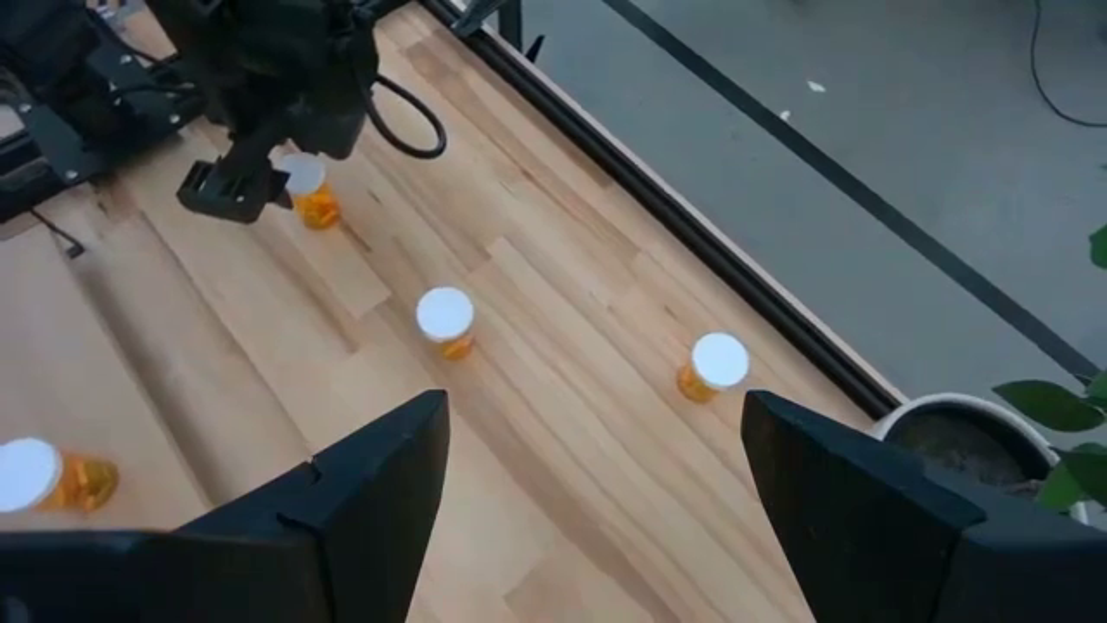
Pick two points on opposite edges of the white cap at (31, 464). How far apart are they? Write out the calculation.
Physical size: about 4.3 cm
Opposite edges: (31, 438), (31, 506)
Size in pixels = 506 - 438 = 68 px
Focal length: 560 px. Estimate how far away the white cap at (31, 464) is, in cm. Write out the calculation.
Distance from the camera = focal length * physical size / size in pixels = 560 * 4.3 / 68 = 35.4 cm
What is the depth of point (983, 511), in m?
0.061
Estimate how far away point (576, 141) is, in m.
0.606
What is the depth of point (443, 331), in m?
0.449
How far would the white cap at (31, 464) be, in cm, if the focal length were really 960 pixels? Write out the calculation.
Distance from the camera = focal length * physical size / size in pixels = 960 * 4.3 / 68 = 60.7 cm
